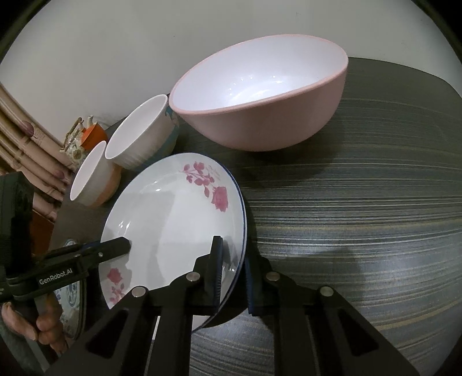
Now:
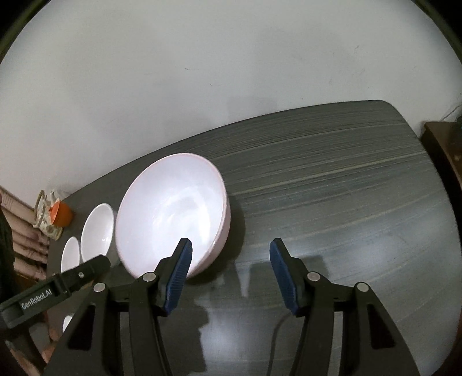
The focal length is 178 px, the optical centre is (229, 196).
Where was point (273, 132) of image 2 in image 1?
hidden
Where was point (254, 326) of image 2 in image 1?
[334, 265]
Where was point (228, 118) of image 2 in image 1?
hidden
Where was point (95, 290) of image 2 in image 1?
on the gripper
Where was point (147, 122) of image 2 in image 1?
[213, 44]
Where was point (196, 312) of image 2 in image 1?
hidden
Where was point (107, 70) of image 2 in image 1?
out of view
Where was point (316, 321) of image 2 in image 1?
on the gripper
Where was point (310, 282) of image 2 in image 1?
on the gripper
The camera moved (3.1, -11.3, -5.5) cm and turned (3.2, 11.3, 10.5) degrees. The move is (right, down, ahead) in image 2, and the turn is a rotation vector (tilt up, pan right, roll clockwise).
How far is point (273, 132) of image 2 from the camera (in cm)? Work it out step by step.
Same point in image 1: hidden, so can't triangulate
Depth ≈ 28.6 cm
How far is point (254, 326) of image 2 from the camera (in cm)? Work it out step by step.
Same point in image 1: (334, 265)
Lens distortion: too large to triangulate
Depth ≈ 16.8 cm
